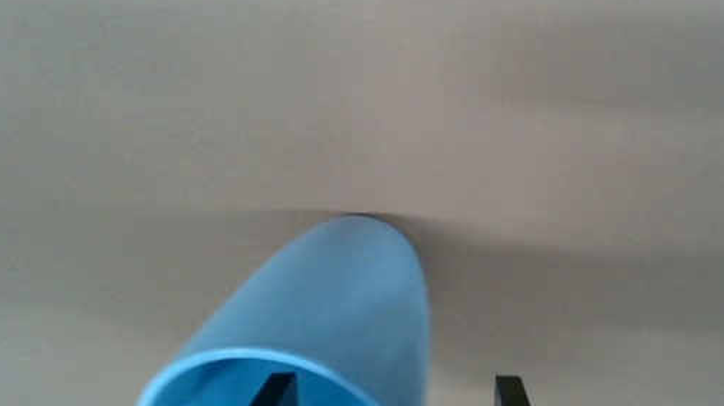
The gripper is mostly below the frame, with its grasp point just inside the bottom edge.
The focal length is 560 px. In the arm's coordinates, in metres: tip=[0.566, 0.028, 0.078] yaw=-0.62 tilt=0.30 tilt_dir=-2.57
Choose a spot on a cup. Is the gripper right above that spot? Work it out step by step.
Cup: pixel (332, 313)
Going straight down, the gripper lands at: (421, 306)
Offset right in the image ~ -0.017 m
Offset up in the image ~ 0.031 m
Image right, in the arm's axes = (cos(yaw), sin(yaw)) = (cos(-0.62), sin(-0.62)) = (0.814, -0.581)
Image up, in the arm's axes = (-sin(yaw), cos(yaw)) = (0.581, 0.814)
Move = offset right * image right + offset up * image up = -0.017 * (0.814, -0.581) + 0.031 * (0.581, 0.814) = (0.004, 0.035) m
New position = tip + move = (0.566, 0.028) + (0.004, 0.035) = (0.570, 0.063) m
Length of the move = sqrt(0.004**2 + 0.035**2) = 0.035 m
Lined up (within 0.02 m)? 0.035 >= 0.02, so no
